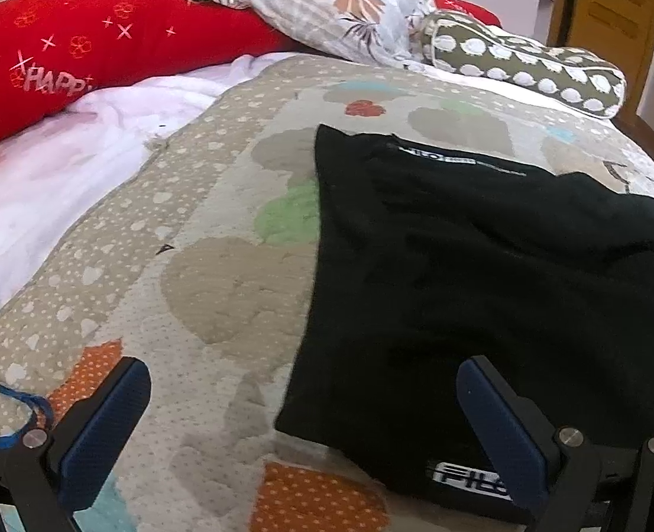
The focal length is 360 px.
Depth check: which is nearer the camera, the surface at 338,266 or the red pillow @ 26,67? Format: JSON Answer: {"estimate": "surface at 338,266"}
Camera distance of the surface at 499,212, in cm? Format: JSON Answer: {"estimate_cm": 25.2}
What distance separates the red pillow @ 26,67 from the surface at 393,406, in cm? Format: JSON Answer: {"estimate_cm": 64.7}
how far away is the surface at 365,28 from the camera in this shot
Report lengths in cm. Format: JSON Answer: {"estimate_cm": 51.2}
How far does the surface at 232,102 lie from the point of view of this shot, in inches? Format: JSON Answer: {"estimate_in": 16.4}
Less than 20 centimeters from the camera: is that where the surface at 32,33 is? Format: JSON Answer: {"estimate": false}
